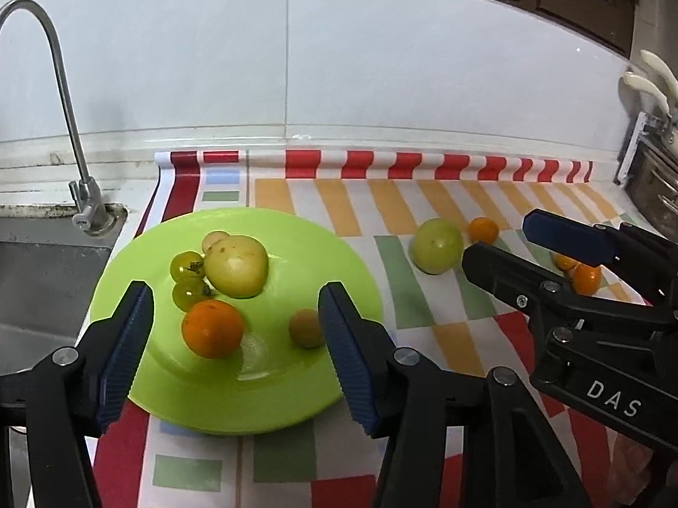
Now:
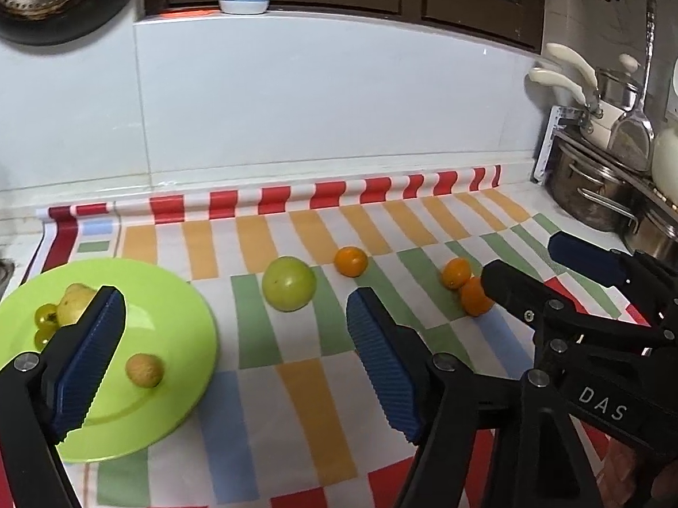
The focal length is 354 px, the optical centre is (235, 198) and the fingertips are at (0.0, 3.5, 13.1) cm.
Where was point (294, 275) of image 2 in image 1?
[446, 238]
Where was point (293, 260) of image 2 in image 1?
[445, 222]
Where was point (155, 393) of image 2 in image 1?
[318, 355]
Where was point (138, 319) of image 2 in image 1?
[289, 273]
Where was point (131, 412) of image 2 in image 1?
[287, 377]
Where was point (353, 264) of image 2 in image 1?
[490, 234]
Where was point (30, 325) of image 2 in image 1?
[165, 275]
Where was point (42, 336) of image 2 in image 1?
[182, 288]
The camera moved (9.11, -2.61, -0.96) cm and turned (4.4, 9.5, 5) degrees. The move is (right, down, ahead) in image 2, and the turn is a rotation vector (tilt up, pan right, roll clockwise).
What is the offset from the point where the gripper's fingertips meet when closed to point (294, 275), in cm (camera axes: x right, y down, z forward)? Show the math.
Same point in image 1: (446, 238)
Lens distortion: too large to triangulate
Estimated depth ≈ 30.3 cm
Right of the camera ≈ 5.2 cm
Down from the camera ≈ 6.7 cm
From the fingertips = (right, down, depth) − fingertips = (5.2, 6.7, 30.3) − (0.0, 3.5, 13.1) = (5.2, 3.2, 17.2) cm
Is that point where the fingertips would close? no
